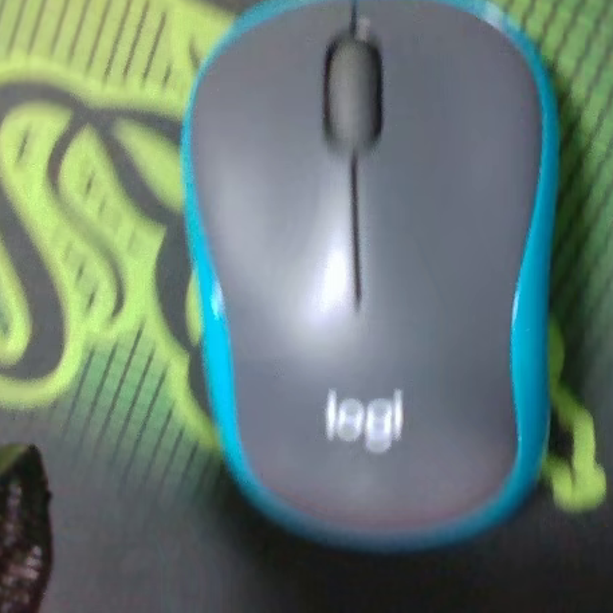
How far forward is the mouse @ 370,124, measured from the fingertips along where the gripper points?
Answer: Roughly 22 millimeters ahead of the tips.
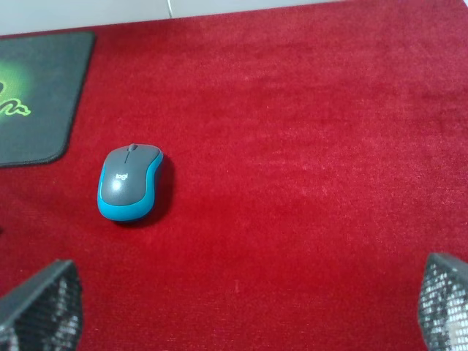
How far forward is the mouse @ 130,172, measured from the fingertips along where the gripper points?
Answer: Roughly 293 millimeters ahead of the tips.
